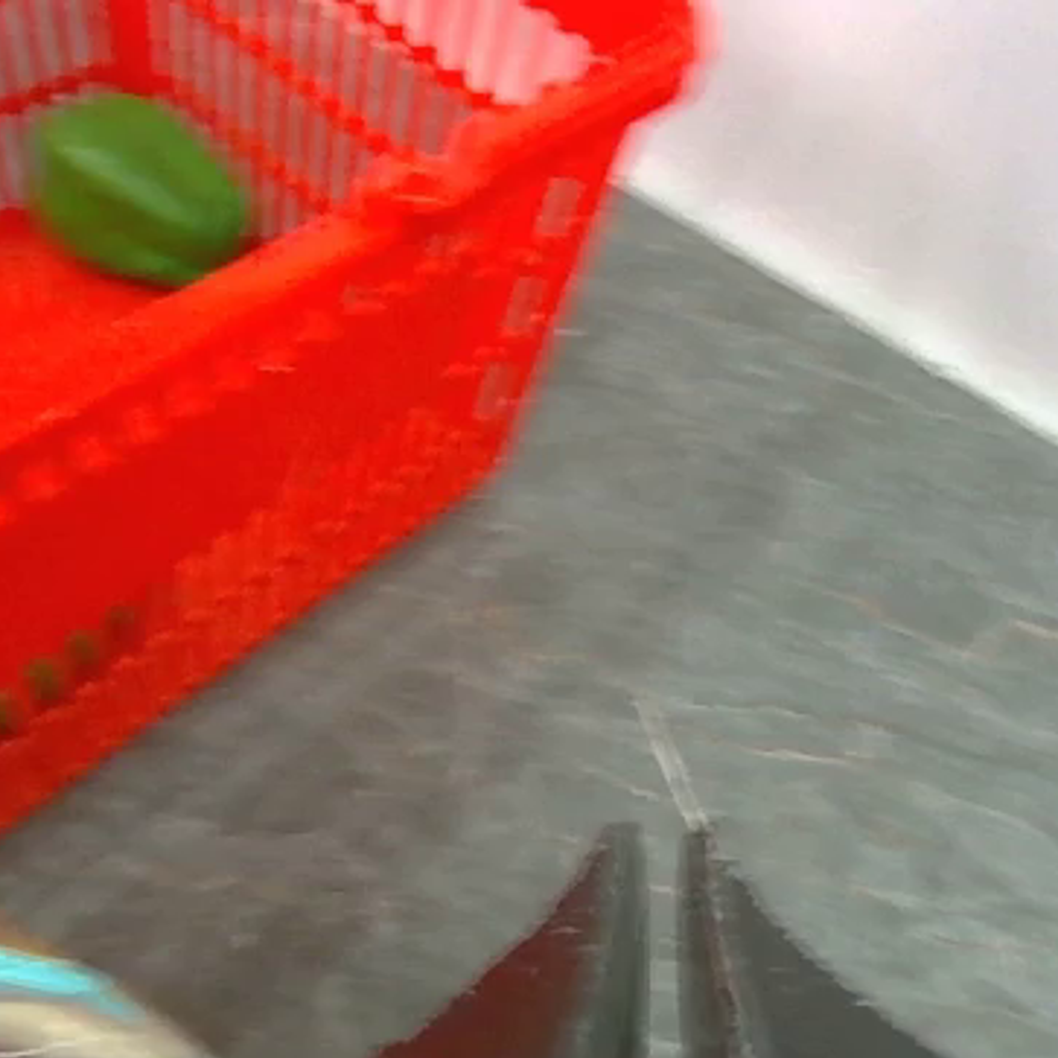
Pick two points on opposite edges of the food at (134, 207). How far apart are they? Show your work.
True span: about 7.7 cm
Edge pixels: (113, 272), (167, 109)
Span in pixels = sqrt((167 - 113)^2 + (272 - 109)^2) = 172 px
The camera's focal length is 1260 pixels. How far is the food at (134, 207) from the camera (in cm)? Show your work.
Depth = focal length * true span / span in pixels = 1260 * 7.7 / 172 = 56.4 cm
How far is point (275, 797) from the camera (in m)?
0.50
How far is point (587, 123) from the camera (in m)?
0.39
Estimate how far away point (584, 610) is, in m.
0.57
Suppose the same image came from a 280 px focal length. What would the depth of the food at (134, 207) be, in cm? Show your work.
Depth = focal length * true span / span in pixels = 280 * 7.7 / 172 = 12.5 cm
